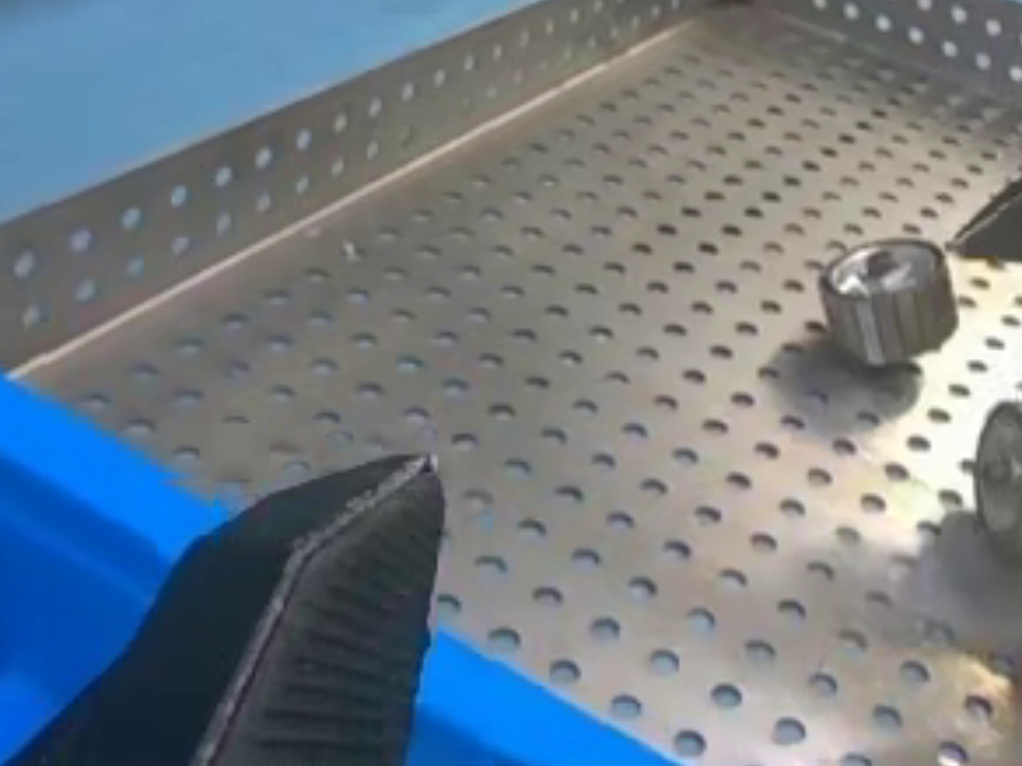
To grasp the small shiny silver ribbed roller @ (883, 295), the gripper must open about 3.5 cm.
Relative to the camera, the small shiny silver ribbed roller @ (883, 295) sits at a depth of 37.6 cm.
